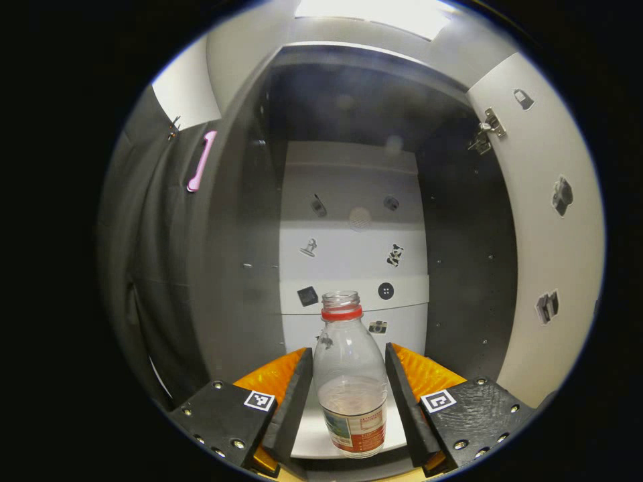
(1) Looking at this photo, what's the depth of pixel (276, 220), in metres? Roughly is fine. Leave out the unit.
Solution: 0.42
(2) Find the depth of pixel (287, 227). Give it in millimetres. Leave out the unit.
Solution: 464
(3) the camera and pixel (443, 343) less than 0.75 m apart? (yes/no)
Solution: yes
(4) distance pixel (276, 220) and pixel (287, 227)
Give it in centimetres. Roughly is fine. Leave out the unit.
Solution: 5
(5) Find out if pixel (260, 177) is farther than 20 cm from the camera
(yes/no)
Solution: yes
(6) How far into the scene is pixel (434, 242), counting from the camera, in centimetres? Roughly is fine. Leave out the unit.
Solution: 43
